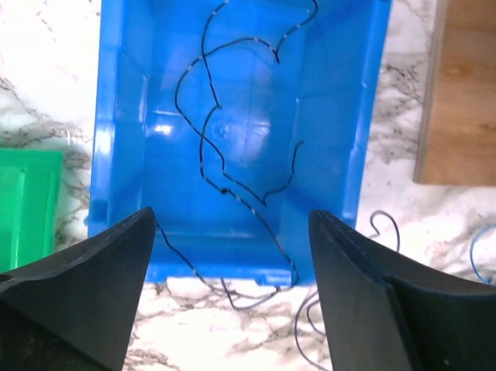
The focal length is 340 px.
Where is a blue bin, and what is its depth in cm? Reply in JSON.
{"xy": [311, 98], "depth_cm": 26.3}
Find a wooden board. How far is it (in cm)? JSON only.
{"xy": [470, 135], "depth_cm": 31.9}
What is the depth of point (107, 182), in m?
0.17
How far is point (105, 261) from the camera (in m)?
0.09
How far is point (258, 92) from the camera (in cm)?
28.8
